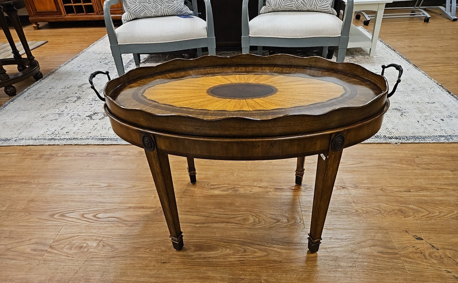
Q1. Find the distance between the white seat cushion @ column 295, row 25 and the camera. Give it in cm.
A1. 236.4 cm

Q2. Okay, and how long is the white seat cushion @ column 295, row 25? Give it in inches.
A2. 20.9 in

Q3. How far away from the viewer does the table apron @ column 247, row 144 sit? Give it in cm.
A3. 102.9 cm

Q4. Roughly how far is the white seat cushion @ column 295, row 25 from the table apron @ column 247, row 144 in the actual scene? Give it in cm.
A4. 153.3 cm

